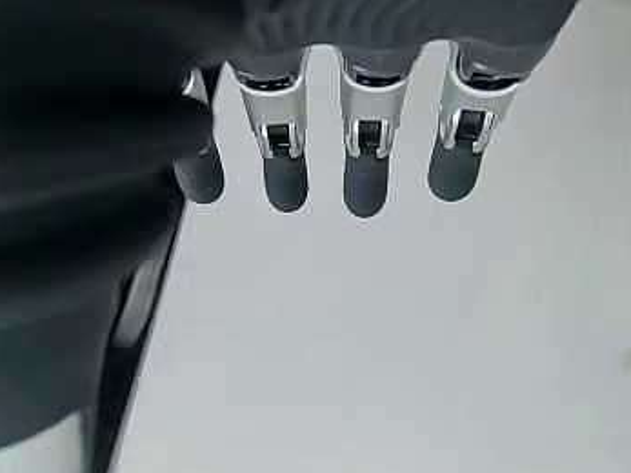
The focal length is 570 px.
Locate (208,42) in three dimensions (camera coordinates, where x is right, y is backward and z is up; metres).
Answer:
(-0.013, -0.068, 0.022)

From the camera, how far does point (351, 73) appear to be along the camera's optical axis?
0.139m

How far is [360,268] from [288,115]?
1.043 feet

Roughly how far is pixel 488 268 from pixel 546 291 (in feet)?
0.189

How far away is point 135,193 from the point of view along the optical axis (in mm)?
69

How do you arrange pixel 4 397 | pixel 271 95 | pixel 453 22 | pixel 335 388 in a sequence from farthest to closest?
pixel 335 388, pixel 271 95, pixel 453 22, pixel 4 397

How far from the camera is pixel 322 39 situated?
0.301 ft

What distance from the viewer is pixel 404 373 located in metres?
0.434

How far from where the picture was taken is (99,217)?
6.4 centimetres

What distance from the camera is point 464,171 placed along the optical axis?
168mm

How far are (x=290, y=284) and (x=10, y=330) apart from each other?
15.07 inches

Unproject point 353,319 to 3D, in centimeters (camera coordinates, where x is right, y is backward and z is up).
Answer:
(2.9, -44.4, -6.6)

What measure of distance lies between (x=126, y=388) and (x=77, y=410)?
0.326 meters

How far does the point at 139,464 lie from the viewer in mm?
358

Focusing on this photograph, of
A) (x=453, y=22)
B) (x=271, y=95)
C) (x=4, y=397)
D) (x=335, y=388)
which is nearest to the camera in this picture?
(x=4, y=397)

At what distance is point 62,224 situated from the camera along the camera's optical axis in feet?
0.199

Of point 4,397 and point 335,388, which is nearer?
point 4,397

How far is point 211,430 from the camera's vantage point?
379mm

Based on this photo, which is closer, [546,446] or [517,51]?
[517,51]

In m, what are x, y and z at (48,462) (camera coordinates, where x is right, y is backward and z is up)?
(-0.035, -0.074, -0.030)

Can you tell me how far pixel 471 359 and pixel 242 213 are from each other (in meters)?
0.219

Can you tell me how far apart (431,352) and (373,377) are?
0.055 meters

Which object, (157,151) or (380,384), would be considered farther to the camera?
(380,384)
